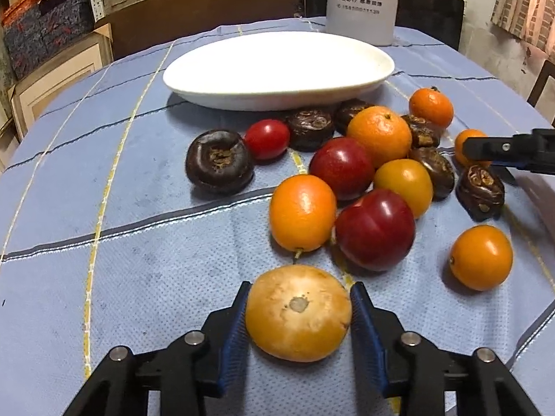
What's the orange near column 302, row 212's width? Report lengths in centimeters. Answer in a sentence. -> Measured across, the orange near column 302, row 212 comes to 3.3 cm.
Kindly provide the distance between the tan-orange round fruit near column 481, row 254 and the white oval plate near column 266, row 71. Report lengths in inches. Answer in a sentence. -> As the crow flies, the tan-orange round fruit near column 481, row 254 to the white oval plate near column 266, row 71 is 11.6 in.
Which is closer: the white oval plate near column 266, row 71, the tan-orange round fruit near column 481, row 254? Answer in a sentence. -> Of the white oval plate near column 266, row 71 and the tan-orange round fruit near column 481, row 254, nearest the camera position is the tan-orange round fruit.
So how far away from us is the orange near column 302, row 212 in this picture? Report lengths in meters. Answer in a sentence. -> The range from the camera to the orange near column 302, row 212 is 0.122 m.
